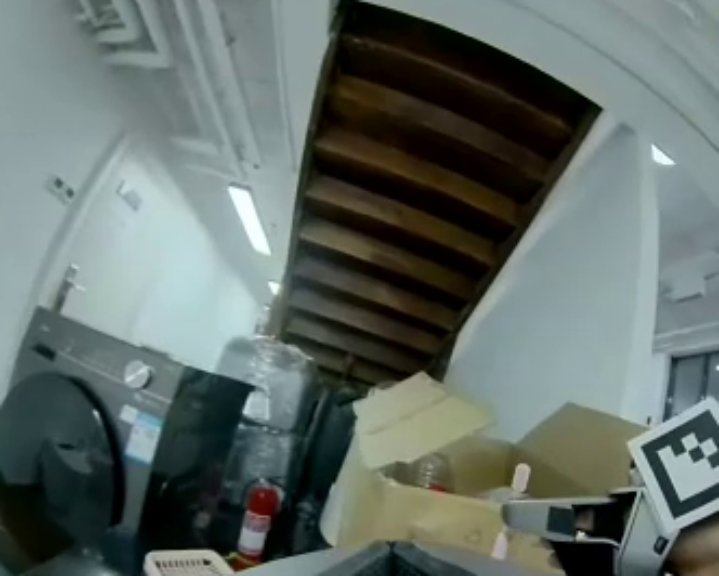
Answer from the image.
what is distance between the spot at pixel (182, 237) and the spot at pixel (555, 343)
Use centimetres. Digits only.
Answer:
321
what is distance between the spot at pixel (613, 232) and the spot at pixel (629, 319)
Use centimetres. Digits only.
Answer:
44
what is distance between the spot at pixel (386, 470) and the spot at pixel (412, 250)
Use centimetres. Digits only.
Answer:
170
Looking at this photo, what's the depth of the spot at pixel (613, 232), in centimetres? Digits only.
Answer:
113
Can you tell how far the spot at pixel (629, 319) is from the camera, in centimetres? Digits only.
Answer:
88
